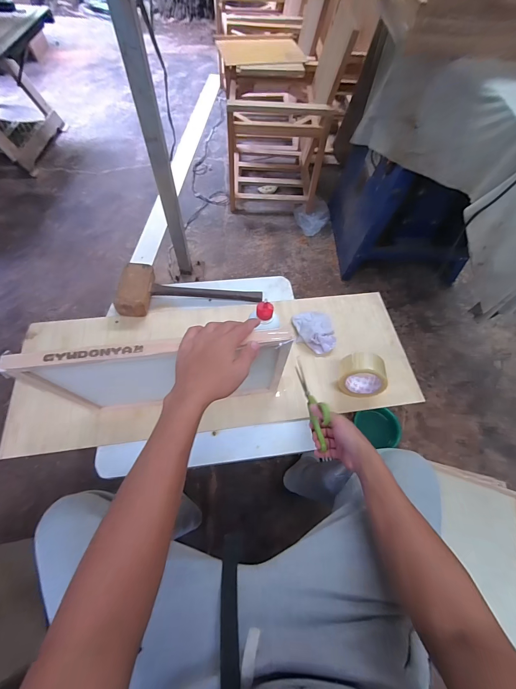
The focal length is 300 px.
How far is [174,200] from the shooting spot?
3.655 feet

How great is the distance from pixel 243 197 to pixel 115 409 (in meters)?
1.488

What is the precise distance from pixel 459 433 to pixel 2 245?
235.1 cm

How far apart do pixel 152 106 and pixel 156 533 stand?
104.3cm

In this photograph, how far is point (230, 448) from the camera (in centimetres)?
65.7

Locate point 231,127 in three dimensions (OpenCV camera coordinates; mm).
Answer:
(-124, -991, 1369)

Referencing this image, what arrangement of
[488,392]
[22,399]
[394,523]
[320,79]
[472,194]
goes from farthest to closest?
1. [320,79]
2. [488,392]
3. [472,194]
4. [22,399]
5. [394,523]

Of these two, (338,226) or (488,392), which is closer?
(488,392)

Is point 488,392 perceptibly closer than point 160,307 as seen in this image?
No

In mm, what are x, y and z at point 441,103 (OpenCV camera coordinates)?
(533, -699, 869)

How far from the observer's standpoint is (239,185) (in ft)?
6.208

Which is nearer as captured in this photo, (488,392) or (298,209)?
(488,392)

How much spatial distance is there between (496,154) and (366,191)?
23.59 inches

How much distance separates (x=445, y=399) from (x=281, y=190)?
4.868 feet

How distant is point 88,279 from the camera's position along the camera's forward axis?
1.506 meters

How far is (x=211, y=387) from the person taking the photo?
1.203 ft

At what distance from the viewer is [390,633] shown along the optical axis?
16.35 inches

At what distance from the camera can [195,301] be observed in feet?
2.762

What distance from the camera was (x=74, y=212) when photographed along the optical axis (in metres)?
1.701

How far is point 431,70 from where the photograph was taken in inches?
35.52

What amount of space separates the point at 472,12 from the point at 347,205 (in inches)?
29.51

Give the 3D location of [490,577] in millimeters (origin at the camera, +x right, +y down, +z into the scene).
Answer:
(660, 660, 850)

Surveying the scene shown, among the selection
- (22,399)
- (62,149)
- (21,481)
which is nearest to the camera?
(22,399)
